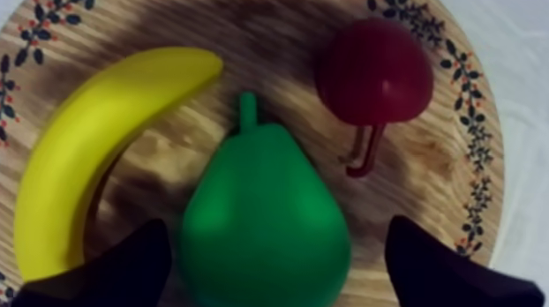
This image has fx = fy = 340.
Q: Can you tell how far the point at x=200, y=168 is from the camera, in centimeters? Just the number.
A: 14.9
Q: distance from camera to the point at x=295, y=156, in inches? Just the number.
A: 4.8
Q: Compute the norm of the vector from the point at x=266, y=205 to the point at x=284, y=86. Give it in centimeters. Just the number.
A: 6.5
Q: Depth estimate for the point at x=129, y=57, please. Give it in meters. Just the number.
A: 0.120
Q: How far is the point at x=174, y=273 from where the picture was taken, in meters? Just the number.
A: 0.152
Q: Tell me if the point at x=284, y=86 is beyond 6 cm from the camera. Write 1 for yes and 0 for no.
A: 1
